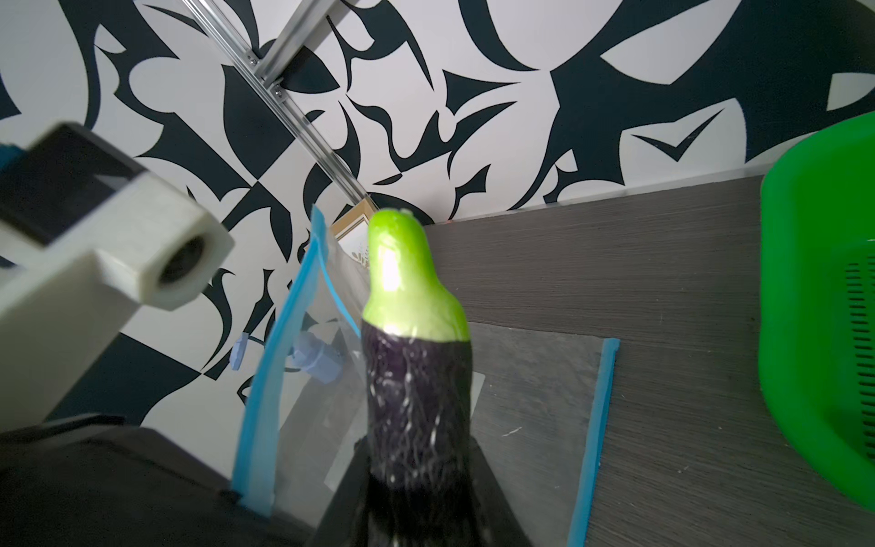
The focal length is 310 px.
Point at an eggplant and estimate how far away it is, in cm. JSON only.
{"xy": [414, 325], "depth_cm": 7.0}
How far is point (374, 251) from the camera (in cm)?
7.6
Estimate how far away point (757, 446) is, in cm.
22.4
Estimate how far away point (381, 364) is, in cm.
7.0
